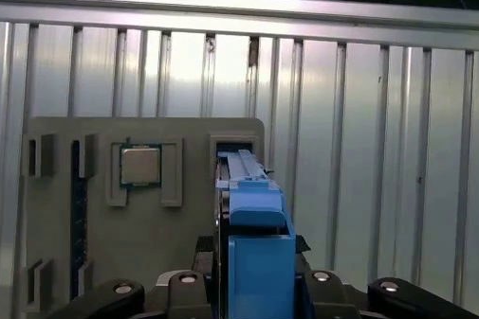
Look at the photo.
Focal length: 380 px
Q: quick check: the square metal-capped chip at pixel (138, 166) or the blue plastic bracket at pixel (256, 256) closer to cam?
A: blue plastic bracket
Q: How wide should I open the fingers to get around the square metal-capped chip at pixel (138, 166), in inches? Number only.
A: 1.3
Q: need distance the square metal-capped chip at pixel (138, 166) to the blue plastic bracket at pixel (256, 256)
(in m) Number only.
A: 0.219
